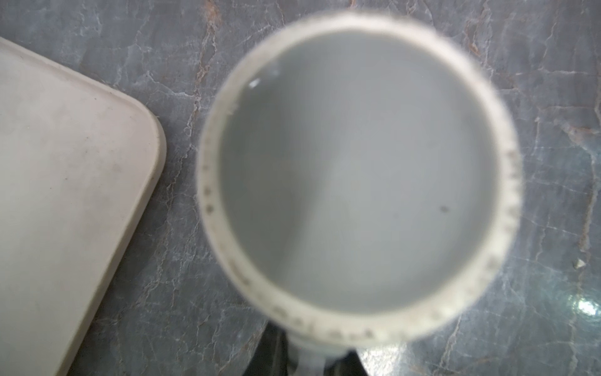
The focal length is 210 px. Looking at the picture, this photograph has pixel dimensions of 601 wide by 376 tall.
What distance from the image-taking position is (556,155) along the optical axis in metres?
0.134

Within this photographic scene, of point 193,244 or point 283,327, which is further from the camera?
point 193,244

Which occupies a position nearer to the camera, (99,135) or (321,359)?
(321,359)

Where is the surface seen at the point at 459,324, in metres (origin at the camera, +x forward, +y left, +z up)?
(0.126, -0.091, -0.078)

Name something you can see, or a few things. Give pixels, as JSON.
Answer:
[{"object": "mug", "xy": [357, 175]}]

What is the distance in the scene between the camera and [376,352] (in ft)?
0.412

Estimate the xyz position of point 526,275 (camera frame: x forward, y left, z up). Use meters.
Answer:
(0.127, -0.133, -0.051)

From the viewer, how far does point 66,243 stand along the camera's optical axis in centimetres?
13.6

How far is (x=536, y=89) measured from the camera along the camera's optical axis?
0.139m

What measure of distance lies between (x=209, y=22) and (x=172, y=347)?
207 mm

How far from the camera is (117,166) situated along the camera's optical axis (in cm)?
14.0

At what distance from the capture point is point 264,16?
0.151 metres

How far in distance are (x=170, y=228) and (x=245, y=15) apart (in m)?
0.149

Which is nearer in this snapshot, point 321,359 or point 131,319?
point 321,359

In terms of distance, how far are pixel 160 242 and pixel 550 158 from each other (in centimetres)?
25.7

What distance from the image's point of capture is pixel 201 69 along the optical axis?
0.149 meters

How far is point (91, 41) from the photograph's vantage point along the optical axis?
154mm

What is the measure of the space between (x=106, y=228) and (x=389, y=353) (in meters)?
0.192
